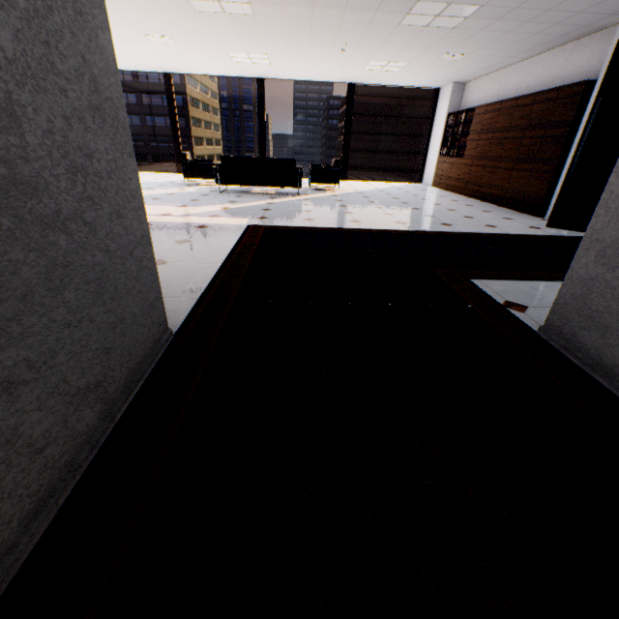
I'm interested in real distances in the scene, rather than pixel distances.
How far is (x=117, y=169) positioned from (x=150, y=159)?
7563 cm

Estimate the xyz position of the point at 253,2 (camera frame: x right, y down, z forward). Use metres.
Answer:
(-0.87, -4.79, 4.83)

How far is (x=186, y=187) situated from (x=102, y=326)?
795 centimetres

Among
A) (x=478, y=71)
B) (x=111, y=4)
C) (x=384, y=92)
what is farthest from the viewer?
(x=384, y=92)

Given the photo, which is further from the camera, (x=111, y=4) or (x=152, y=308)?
(x=111, y=4)

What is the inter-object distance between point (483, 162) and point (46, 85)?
364 inches

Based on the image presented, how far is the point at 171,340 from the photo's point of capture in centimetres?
177

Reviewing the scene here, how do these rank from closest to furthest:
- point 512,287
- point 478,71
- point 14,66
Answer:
point 14,66
point 512,287
point 478,71

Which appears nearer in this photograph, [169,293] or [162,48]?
[169,293]

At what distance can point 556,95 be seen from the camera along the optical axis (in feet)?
18.6

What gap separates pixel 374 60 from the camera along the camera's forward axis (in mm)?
7613

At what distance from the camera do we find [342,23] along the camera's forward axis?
216 inches

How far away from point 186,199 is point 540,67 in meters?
7.98

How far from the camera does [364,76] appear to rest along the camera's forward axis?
30.7 ft

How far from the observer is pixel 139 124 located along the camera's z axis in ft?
197

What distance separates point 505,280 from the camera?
289 centimetres

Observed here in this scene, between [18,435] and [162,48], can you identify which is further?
[162,48]

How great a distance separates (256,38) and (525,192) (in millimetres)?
6424

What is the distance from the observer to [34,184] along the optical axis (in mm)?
842

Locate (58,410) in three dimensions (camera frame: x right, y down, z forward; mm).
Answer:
(-769, 310, 948)

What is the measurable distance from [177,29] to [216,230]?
515 cm

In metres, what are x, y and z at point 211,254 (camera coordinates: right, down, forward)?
(-1.01, -0.56, 3.20)

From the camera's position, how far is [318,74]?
9.37 m
